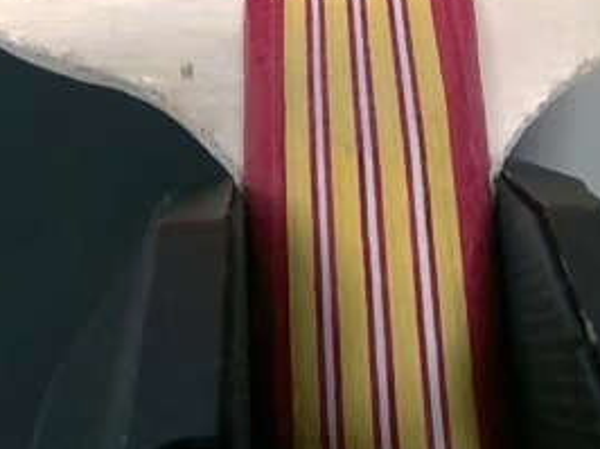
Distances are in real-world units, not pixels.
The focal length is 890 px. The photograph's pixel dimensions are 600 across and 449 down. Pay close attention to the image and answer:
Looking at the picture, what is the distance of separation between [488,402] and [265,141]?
1.27 inches

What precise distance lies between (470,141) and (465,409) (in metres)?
0.026

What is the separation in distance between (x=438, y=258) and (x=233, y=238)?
1.9 cm

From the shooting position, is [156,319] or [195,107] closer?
[156,319]

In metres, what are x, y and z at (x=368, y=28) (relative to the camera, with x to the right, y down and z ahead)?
(0.007, -0.021, 0.094)

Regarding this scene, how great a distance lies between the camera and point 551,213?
0.078 meters

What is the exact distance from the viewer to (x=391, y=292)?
82mm

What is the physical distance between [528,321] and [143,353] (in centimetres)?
3.3

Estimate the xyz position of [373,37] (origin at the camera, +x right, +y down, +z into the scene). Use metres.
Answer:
(0.008, -0.020, 0.094)

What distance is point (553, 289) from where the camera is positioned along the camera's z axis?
72 mm

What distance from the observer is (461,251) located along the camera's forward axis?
0.274 feet

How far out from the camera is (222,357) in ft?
0.215

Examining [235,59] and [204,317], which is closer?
[204,317]

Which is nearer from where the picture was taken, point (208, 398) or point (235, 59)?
point (208, 398)

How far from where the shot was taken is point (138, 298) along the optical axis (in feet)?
0.235

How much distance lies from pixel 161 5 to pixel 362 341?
4.7cm

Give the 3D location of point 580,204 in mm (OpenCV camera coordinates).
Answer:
(25, -2, 80)

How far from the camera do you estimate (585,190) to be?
0.085m

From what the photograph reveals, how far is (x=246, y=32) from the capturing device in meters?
0.096

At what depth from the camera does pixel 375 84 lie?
0.091 metres
